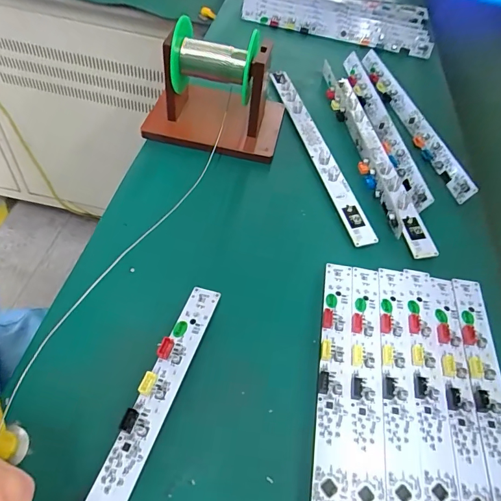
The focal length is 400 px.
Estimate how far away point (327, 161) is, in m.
0.426
